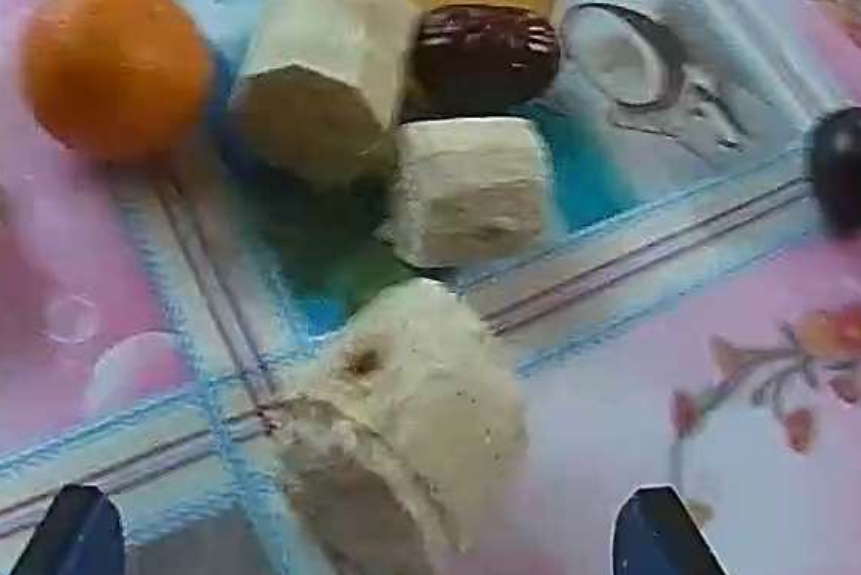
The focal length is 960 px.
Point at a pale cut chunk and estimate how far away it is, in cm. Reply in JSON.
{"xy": [406, 431], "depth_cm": 12.5}
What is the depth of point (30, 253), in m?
0.17
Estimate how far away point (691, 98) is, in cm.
21.1
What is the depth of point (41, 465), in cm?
15.0
